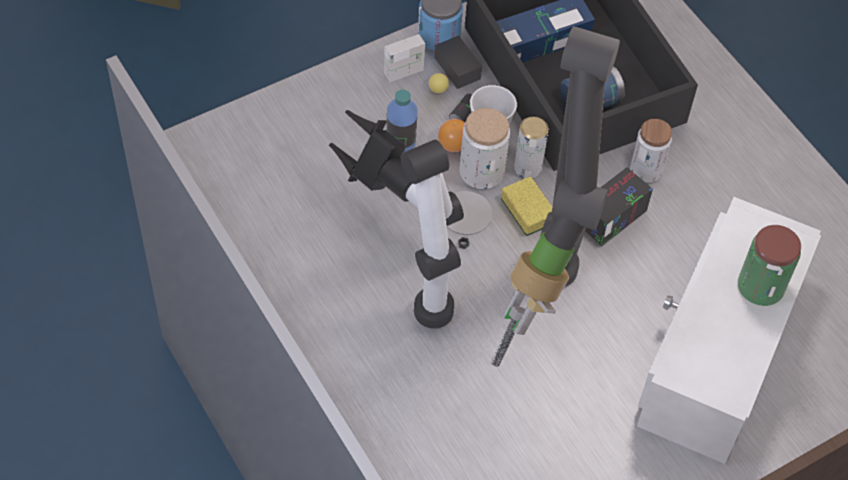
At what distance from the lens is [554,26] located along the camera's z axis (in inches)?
123.55

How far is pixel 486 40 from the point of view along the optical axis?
10.271 ft

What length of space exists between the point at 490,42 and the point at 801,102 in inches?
52.15

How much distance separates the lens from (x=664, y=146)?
2933 millimetres

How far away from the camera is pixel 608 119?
9.733ft

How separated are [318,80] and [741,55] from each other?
151.7 cm

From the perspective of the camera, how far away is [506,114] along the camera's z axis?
3060mm

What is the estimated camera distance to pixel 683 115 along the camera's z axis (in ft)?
10.103

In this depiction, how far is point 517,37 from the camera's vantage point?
10.230 ft

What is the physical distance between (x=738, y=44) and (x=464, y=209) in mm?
1545

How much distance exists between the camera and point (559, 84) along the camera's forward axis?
314.8cm

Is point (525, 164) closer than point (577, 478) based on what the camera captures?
No

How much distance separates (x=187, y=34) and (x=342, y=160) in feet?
4.624

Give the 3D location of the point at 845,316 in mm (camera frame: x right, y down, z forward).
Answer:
(775, 141, 2874)

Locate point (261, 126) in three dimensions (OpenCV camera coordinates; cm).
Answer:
(-31.9, -22.3, 306.5)

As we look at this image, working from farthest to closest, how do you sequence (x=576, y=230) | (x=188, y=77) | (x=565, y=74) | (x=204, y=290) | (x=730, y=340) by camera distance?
(x=188, y=77) → (x=565, y=74) → (x=204, y=290) → (x=730, y=340) → (x=576, y=230)

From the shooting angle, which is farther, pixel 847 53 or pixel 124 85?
pixel 847 53
